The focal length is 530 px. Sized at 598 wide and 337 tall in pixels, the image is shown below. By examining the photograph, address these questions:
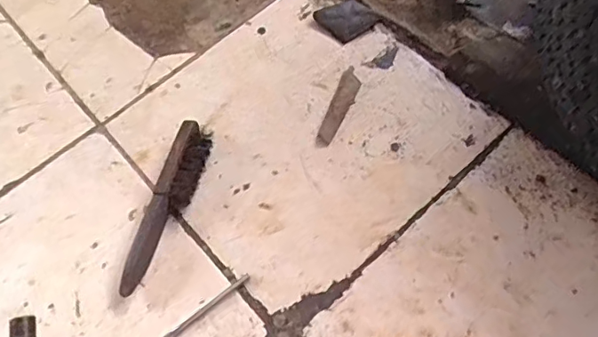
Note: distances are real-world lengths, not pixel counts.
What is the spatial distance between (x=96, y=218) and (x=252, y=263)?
0.712 feet

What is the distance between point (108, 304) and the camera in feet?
2.075

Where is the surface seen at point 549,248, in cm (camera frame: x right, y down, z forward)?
(29.0, 9.2, 60.4)

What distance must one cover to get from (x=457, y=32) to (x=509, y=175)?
223 mm

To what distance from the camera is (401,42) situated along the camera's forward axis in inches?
30.17

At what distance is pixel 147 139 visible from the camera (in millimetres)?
734

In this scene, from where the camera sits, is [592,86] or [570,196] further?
[570,196]

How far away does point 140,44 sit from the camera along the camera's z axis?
821 mm

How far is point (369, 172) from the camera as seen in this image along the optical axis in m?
0.679

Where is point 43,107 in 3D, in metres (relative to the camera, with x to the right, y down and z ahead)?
(-0.372, -0.089, 0.783)

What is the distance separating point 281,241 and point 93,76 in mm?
389

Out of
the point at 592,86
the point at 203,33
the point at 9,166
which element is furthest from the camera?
the point at 203,33

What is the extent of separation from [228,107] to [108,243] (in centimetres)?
23.8

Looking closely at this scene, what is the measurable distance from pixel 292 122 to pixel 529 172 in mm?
311

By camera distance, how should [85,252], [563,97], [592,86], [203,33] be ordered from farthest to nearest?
[203,33] → [85,252] → [563,97] → [592,86]

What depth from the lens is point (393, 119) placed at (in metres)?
0.707

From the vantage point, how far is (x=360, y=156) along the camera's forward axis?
0.688 m

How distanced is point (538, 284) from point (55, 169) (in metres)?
0.631

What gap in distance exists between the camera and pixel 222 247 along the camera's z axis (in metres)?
0.651

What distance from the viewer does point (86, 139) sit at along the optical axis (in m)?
0.746

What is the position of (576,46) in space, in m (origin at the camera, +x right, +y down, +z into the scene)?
(0.293, -0.129, 0.551)

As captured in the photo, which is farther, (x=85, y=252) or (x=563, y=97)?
(x=85, y=252)
